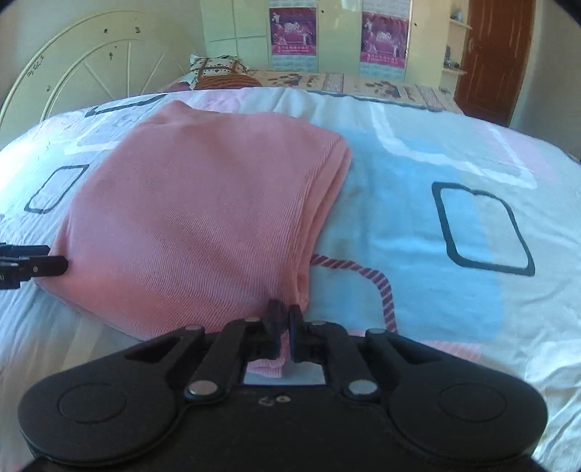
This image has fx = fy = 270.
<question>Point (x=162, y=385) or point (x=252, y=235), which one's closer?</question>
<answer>point (x=162, y=385)</answer>
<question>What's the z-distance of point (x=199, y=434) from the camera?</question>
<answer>4.2 centimetres</answer>
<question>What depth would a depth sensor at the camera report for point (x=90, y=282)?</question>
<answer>15.7 centimetres</answer>
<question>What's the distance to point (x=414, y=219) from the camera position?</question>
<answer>22.0 centimetres</answer>
